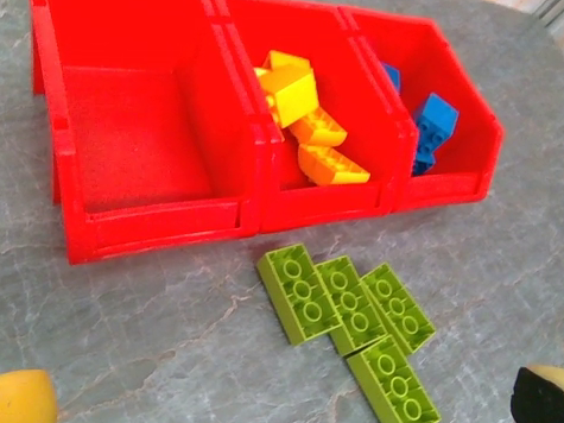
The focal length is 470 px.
<question>If something struck the small green lego near (405, 321) on its left as seen in the photo, would the small green lego near (405, 321) move toward the edge or the middle of the frame?</question>
<answer>the edge</answer>
<question>If horizontal pixel positions are counted from the image's left edge, is the small green lego near (405, 321)'s value smaller or larger than the gripper's?</question>
<answer>larger</answer>
<question>Which side border of the image, left or right, has less space between it and the green brick near (403, 406)?</question>
<answer>right</answer>
